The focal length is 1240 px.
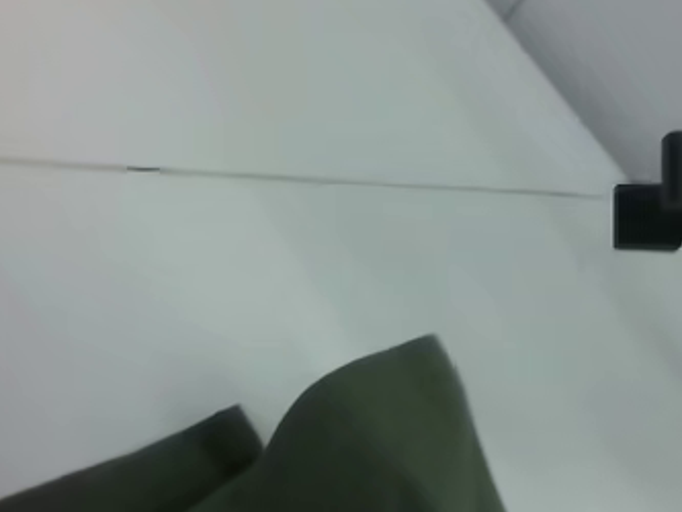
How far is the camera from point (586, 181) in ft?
2.689

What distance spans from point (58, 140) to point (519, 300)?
0.261m

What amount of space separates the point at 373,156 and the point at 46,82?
198 millimetres

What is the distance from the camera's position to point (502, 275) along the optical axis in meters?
0.645

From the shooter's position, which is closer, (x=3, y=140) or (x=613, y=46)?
(x=3, y=140)

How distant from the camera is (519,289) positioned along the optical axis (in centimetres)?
64.4

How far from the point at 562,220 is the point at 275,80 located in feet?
0.688

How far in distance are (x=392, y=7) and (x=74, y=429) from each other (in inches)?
19.55

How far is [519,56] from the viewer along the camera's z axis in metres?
0.908

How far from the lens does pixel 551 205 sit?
753 millimetres

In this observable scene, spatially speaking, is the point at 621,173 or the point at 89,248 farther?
the point at 621,173

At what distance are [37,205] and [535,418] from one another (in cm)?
24.5

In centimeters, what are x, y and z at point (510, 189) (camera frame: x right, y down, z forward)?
(9.8, -3.8, 73.1)

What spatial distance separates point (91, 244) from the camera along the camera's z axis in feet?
1.468

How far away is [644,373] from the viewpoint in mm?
670

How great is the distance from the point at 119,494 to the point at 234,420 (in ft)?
0.217

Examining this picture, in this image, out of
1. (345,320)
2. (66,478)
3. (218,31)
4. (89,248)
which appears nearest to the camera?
(66,478)

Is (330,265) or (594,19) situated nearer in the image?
(330,265)

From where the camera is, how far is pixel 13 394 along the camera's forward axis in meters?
0.372

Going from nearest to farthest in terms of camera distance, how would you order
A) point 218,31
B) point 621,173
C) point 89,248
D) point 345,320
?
point 89,248 < point 345,320 < point 218,31 < point 621,173

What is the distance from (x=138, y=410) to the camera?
401 mm

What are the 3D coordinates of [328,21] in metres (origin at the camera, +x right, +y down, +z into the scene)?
(-0.007, -0.134, 0.730)

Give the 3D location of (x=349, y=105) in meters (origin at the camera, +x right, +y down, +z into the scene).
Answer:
(0.004, -0.079, 0.668)
